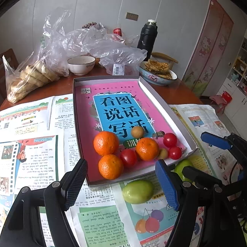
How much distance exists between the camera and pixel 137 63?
37.1cm

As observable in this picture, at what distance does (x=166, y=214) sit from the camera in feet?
0.49

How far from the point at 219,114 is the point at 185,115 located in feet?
8.66

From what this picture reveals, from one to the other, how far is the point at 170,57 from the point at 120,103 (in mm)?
1399

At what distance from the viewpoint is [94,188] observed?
0.17 m

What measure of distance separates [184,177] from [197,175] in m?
0.07

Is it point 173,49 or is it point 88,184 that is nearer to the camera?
point 88,184

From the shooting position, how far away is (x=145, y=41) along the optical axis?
59.3 centimetres

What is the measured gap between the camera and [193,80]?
1702 millimetres

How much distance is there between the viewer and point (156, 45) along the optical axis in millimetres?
1108

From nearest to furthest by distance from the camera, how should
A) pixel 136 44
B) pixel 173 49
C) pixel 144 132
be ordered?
pixel 144 132, pixel 136 44, pixel 173 49

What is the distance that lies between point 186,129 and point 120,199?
20.3 cm

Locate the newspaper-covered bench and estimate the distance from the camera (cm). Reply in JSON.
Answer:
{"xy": [30, 148], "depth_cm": 18.6}

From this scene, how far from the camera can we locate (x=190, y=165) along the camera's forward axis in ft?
0.59

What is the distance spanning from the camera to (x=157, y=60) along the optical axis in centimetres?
123.7

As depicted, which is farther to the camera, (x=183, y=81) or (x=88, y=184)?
(x=183, y=81)

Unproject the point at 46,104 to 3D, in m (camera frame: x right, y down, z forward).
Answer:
(-0.220, -0.057, 0.280)

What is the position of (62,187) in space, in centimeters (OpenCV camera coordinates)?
(-4.3, 4.6, 6.7)
